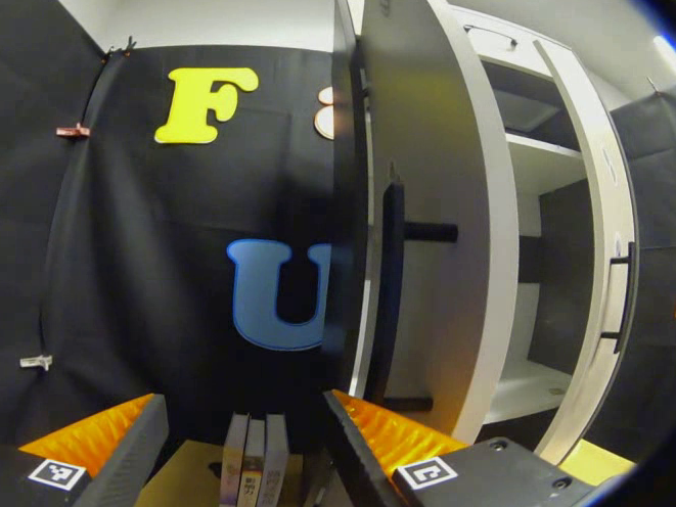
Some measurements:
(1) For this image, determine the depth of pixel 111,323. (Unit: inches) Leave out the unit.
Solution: 24.7
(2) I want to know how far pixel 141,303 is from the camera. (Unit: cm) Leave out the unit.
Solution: 66.9
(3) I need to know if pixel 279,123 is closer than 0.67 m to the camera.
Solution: No.
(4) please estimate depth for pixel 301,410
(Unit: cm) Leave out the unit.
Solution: 74.6
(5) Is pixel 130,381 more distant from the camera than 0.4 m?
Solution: Yes.
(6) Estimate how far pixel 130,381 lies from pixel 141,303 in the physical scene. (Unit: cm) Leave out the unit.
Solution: 23.4
